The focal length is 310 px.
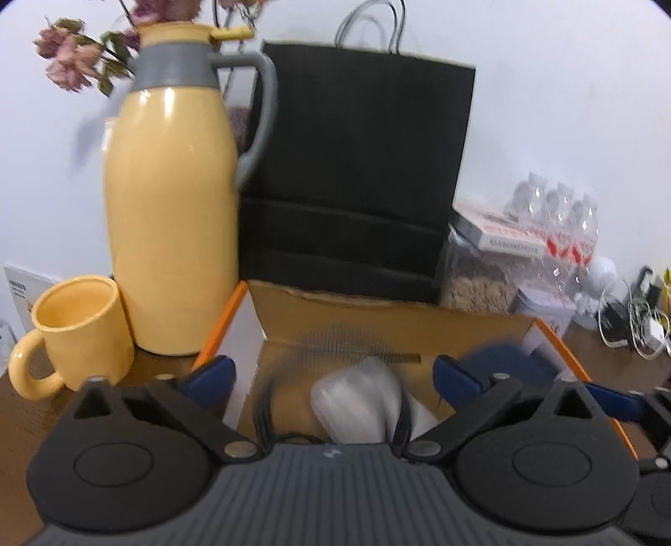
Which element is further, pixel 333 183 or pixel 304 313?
pixel 333 183

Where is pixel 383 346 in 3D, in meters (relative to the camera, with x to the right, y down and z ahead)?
(0.053, 0.070, 0.327)

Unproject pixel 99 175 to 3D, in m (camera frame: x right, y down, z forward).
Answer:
(-0.469, -0.210, 0.472)

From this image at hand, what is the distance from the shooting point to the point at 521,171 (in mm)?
418

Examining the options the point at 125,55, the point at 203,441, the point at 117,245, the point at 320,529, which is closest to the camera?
the point at 320,529

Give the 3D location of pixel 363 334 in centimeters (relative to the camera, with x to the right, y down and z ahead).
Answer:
(3.1, 5.6, 32.0)

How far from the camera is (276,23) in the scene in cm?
34.7

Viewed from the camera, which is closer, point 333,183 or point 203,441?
point 203,441

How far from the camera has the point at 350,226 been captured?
0.371 meters

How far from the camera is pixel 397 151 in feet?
1.072

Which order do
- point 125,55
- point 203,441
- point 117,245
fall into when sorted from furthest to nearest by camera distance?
point 125,55, point 117,245, point 203,441

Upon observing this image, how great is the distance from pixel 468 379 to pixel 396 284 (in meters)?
0.288

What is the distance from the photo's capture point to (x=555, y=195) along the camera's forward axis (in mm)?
408

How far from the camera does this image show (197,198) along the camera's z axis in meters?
0.238

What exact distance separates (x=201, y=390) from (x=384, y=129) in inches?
12.55

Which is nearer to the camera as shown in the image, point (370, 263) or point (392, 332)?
point (392, 332)

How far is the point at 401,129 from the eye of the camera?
315 mm

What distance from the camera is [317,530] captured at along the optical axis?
38 millimetres

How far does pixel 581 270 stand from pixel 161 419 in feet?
1.971

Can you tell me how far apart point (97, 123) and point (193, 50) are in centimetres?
43.2

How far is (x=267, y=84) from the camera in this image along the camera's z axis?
221 mm

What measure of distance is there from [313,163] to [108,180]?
0.225 metres

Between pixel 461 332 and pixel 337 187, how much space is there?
0.215 m
